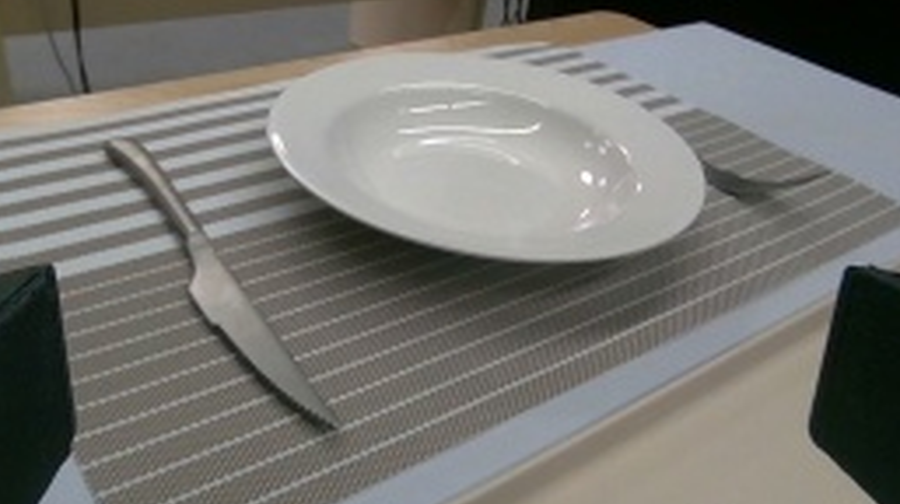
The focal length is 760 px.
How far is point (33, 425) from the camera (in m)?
0.08
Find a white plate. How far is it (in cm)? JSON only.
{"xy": [492, 159], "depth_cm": 41.9}
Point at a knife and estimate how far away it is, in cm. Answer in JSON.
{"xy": [222, 306], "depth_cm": 30.5}
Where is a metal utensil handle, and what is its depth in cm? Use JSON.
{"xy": [131, 155], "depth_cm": 39.0}
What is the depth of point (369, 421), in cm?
26.8
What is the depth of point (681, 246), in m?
0.38
